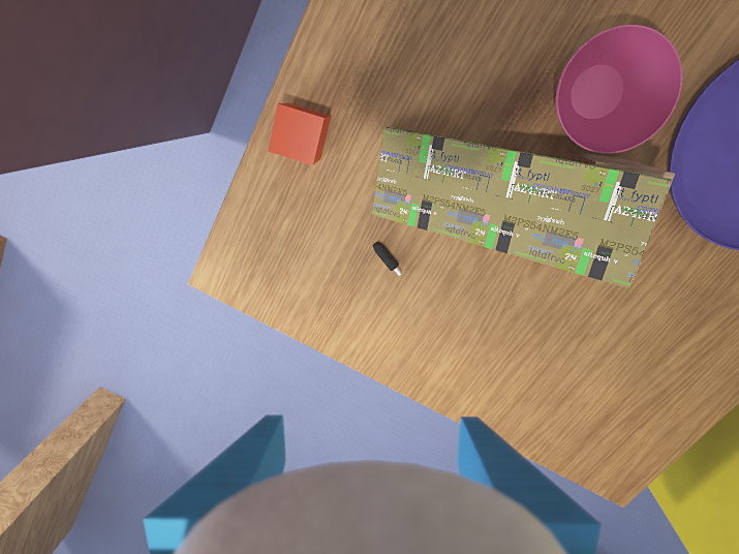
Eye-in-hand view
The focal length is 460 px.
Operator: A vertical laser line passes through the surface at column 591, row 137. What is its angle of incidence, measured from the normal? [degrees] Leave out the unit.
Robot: 60
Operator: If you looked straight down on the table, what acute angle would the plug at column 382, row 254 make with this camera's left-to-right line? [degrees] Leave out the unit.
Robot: 51
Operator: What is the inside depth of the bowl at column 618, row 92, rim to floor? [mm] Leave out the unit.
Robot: 47
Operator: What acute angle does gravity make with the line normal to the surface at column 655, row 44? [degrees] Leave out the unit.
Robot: 70
